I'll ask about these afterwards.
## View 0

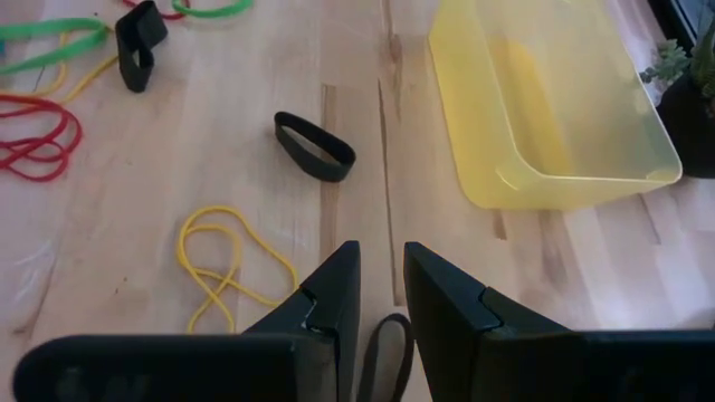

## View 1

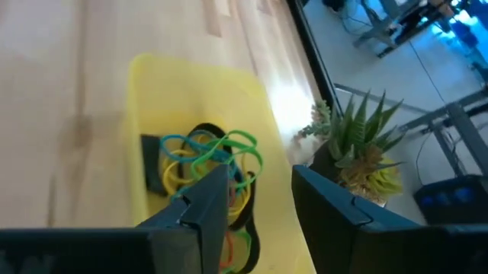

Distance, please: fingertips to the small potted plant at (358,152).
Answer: 17.5 centimetres
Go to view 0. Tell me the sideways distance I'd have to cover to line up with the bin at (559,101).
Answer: right: 16.0 centimetres
